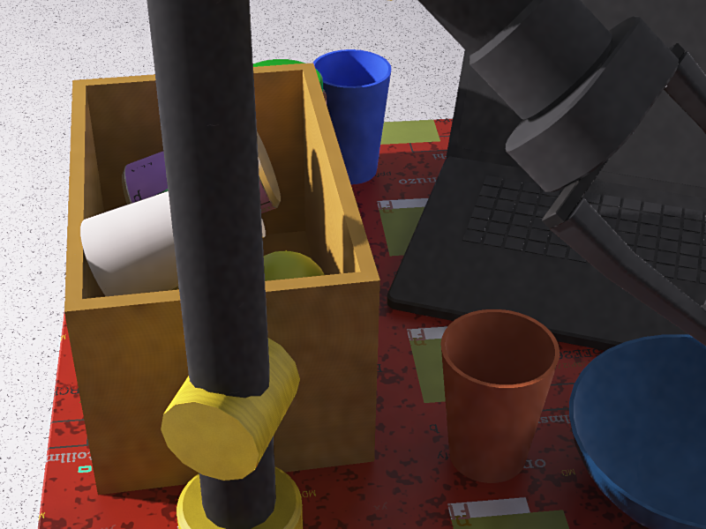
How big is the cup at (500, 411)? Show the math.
Real span ≈ 12.4 cm
Endpoints: (500, 309), (500, 481)
Span in the image = 481 − 309 = 172 px
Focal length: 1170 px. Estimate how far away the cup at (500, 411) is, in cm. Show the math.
Depth = focal length × real span ÷ span in the image = 1170 × 12.4 ÷ 172 = 84.3 cm
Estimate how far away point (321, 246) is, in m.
0.96
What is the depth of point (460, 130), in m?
1.17
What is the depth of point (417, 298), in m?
0.99
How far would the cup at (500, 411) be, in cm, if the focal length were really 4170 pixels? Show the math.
Depth = focal length × real span ÷ span in the image = 4170 × 12.4 ÷ 172 = 300.6 cm
